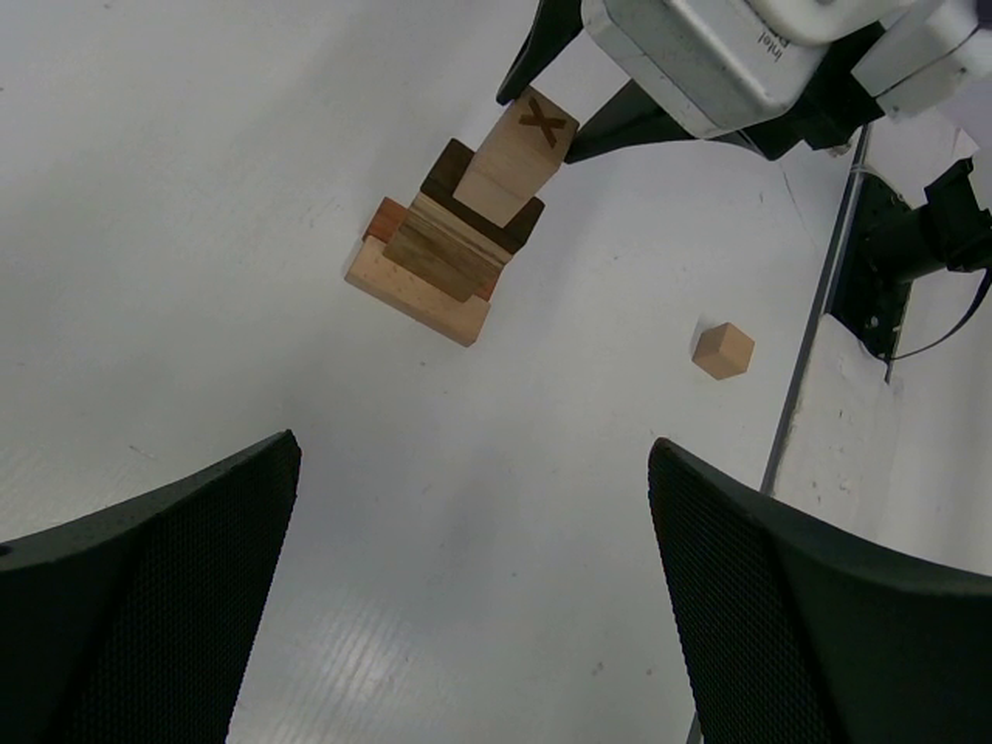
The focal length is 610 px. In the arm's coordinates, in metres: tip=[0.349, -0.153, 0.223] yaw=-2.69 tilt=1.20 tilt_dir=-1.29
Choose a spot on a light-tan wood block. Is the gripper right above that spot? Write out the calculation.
Light-tan wood block: at (724, 349)
Going straight down, the gripper lands at: (333, 504)
Error right in the picture ≈ 0.276 m
Error up in the picture ≈ 0.125 m
Picture right, in the arm's axes = (cos(yaw), sin(yaw)) = (cos(-2.69), sin(-2.69)) = (-0.900, -0.436)
Picture up, in the arm's axes = (-sin(yaw), cos(yaw)) = (0.436, -0.900)
Move = error right * picture right + error up * picture up = 0.276 * (-0.900, -0.436) + 0.125 * (0.436, -0.900) = (-0.194, -0.233) m
Goal = tip + move = (0.349, -0.153) + (-0.194, -0.233) = (0.155, -0.386) m
Length of the move = sqrt((-0.194)^2 + (-0.233)^2) = 0.303 m
Lined up (within 0.02 m)? 0.303 >= 0.02, so no
